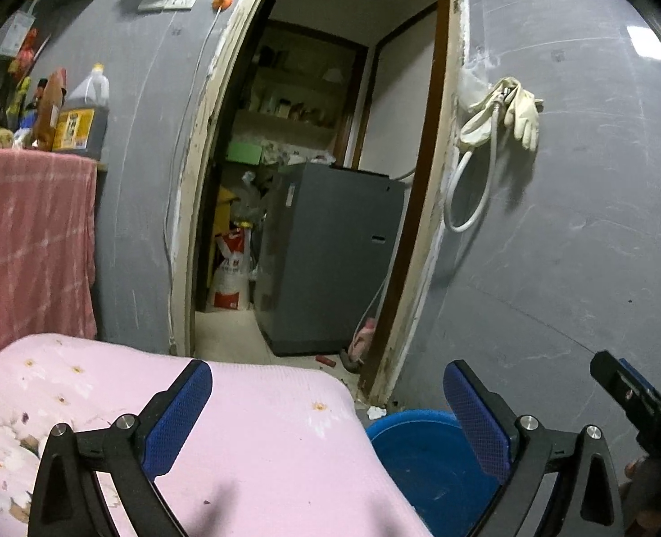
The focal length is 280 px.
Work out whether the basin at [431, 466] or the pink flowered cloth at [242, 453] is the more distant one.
The basin is deeper.
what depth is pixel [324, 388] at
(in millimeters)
I'd estimate 295 mm.
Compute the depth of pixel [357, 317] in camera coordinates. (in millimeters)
The depth is 1272 mm.
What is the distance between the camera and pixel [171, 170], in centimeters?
54.1 cm.
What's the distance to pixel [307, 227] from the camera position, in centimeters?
Around 106.1 cm.
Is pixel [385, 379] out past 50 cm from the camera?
Yes
